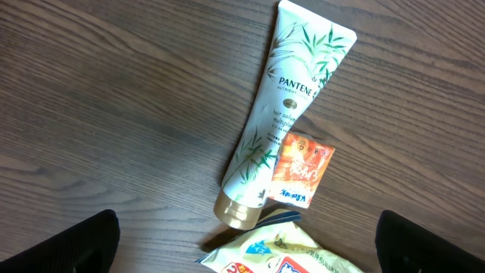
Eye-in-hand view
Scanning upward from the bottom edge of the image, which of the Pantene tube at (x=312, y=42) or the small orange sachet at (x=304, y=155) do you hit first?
The small orange sachet
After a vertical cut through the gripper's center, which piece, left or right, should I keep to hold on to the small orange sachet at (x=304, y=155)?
Right
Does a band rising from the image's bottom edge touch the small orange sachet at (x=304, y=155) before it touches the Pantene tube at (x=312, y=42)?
Yes
